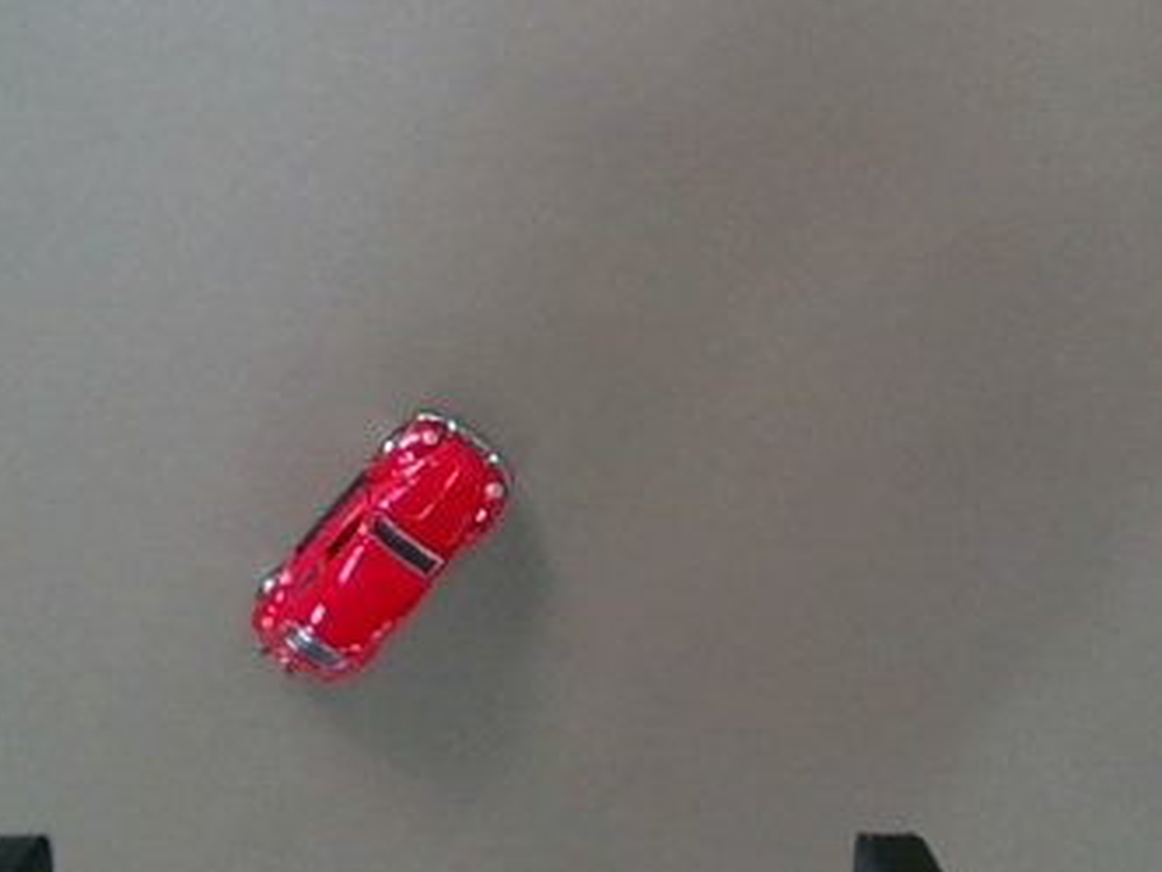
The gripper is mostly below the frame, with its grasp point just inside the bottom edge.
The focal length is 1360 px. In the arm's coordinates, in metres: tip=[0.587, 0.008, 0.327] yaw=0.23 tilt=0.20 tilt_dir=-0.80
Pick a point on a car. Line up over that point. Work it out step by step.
Car: at (435, 485)
Where the gripper would land: (417, 288)
Gap right in the image ~ 0.003 m
Gap up in the image ~ -0.063 m
Image right, in the arm's axes = (cos(yaw), sin(yaw)) = (cos(0.23), sin(0.23)) = (0.974, 0.228)
Image up, in the arm's axes = (-sin(yaw), cos(yaw)) = (-0.228, 0.974)
Move = gap right * image right + gap up * image up = 0.003 * (0.974, 0.228) + (-0.063) * (-0.228, 0.974) = (0.017, -0.061) m
Target = tip + move = (0.587, 0.008) + (0.017, -0.061) = (0.604, -0.053) m
Distance to move = sqrt(0.017**2 + (-0.061)**2) = 0.063 m
Lined up already (within 0.02 m)? 0.063 >= 0.02, so no
